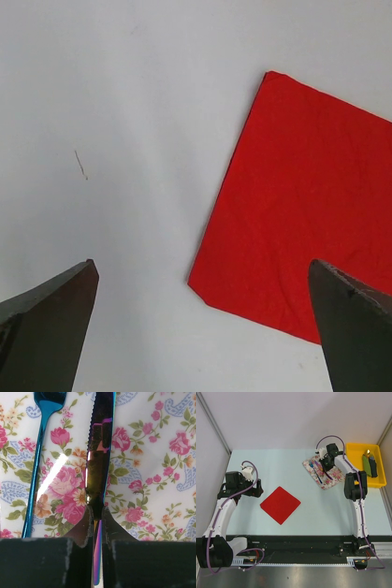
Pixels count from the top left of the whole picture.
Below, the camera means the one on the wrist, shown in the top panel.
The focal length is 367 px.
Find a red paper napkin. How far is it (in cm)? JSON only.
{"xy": [333, 235], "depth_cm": 30.5}
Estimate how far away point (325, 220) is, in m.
0.304
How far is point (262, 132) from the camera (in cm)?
29.8
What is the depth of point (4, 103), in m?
0.278
